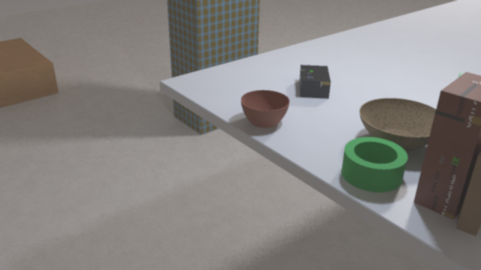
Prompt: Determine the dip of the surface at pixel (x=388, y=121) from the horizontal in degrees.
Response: about 45°

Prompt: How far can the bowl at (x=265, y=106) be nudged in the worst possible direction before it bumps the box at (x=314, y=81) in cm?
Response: about 10.3 cm

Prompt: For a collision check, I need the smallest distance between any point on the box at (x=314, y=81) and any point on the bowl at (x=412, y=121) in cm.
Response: about 14.1 cm

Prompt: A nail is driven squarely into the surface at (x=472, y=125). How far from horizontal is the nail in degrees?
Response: about 0°

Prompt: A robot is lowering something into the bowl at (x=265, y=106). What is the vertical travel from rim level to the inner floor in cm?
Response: about 4.9 cm

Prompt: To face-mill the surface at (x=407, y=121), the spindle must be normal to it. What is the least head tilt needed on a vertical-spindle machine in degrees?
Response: about 46°

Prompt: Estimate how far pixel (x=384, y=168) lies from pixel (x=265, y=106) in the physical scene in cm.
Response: about 35.0 cm

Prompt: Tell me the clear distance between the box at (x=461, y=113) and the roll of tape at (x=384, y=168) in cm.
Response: about 3.8 cm

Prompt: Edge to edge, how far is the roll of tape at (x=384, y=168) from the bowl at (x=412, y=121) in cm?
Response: about 1.3 cm

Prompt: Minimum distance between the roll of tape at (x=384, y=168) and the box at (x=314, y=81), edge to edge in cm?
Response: about 27.0 cm

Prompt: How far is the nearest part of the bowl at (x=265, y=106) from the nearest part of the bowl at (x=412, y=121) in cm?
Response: about 14.4 cm

